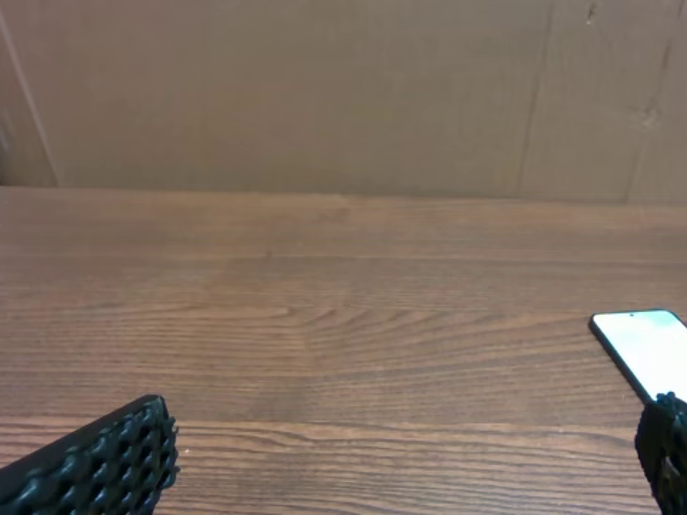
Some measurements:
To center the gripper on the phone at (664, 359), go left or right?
Right.

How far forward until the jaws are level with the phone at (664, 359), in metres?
0.204 metres.

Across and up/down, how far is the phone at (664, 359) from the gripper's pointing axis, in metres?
0.198 metres right / 0.146 metres down.

